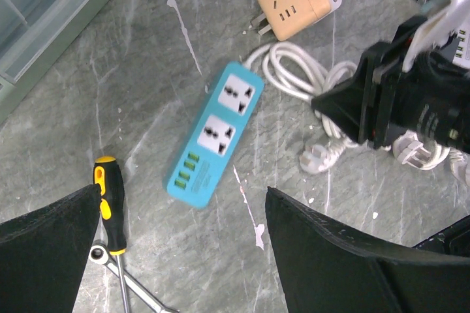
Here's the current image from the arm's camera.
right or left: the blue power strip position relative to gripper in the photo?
right
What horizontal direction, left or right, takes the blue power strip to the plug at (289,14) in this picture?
right
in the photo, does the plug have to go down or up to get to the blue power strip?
down
